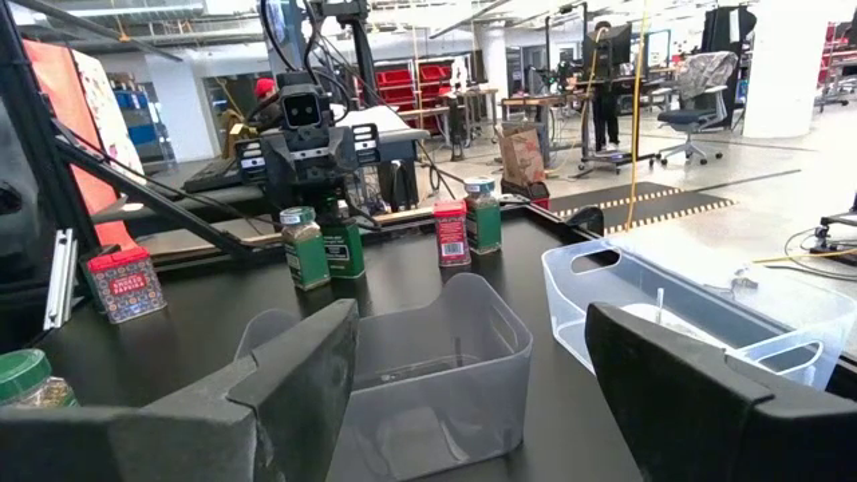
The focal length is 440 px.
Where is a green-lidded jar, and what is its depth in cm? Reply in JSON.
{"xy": [301, 232], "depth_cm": 58.3}
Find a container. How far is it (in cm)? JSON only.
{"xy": [739, 315], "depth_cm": 39.3}
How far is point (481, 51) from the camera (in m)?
4.52
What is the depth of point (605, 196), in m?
3.52
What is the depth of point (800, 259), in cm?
232.5
